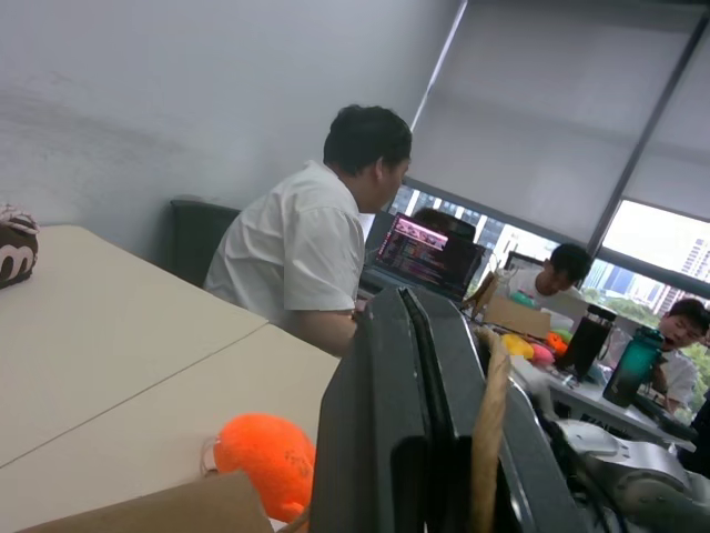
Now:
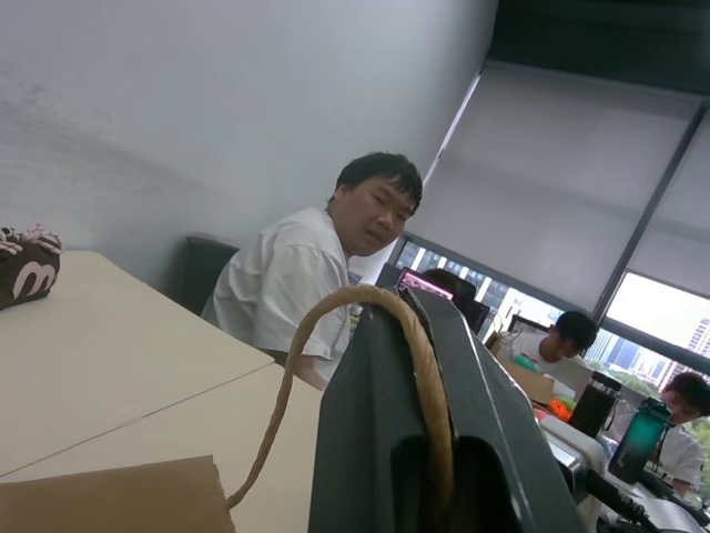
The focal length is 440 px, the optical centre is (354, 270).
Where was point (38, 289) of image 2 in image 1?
[18, 272]
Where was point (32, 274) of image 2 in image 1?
[9, 258]
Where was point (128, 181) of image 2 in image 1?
[100, 148]
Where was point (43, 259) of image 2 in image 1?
[18, 241]
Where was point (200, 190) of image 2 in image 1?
[178, 151]
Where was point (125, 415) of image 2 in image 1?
[121, 392]
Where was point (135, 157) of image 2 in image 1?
[104, 122]
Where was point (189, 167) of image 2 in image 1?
[163, 127]
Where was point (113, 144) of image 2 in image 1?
[78, 111]
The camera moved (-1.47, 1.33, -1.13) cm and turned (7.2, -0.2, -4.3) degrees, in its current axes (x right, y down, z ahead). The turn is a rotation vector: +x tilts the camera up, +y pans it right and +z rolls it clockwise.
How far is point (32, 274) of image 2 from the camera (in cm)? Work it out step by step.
Same point in image 1: (9, 258)
Lens distortion: small
With the camera's turn undone = (9, 258) rotated by (-7.2, 0.2, 4.3) degrees = (11, 288)
Disparity in x = 11 - 32 = -21 px
Pixels from centre = 11 - 354 = -343 px
Depth = (focal length · move right - pixels from centre · move ahead) / disparity = (440 · (-1.47) - (-343) · (-1.13)) / (-21) = (-646.8 - 387.59) / (-21) = -1034.39 / (-21) = 49.3 cm
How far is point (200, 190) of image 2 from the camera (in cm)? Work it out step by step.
Same point in image 1: (178, 151)
Lens distortion: small
With the camera's turn undone = (178, 151) rotated by (-7.2, 0.2, 4.3) degrees = (192, 196)
Disparity in x = 192 - 200 = -8 px, too small to triangulate
Depth by eye ≈ 98.2 cm
